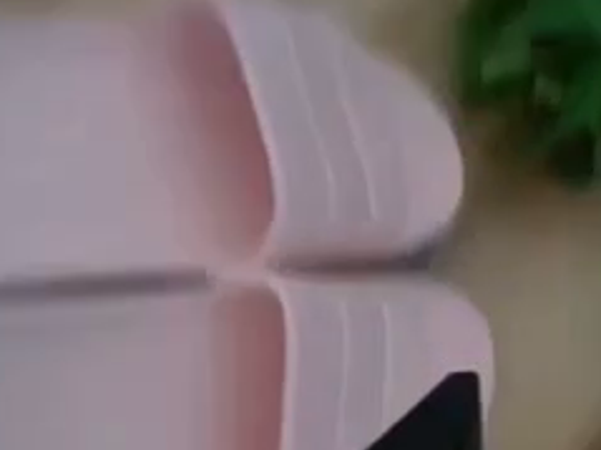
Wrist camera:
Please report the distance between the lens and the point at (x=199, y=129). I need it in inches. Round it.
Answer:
Around 11 in.
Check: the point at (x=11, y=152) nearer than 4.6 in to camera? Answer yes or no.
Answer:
No.
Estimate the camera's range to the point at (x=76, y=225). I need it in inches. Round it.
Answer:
Around 10 in.
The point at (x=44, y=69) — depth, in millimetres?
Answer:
Around 263 mm.
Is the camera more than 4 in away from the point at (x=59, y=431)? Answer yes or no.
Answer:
Yes.
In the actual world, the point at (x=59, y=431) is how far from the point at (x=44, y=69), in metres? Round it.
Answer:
Around 0.11 m.
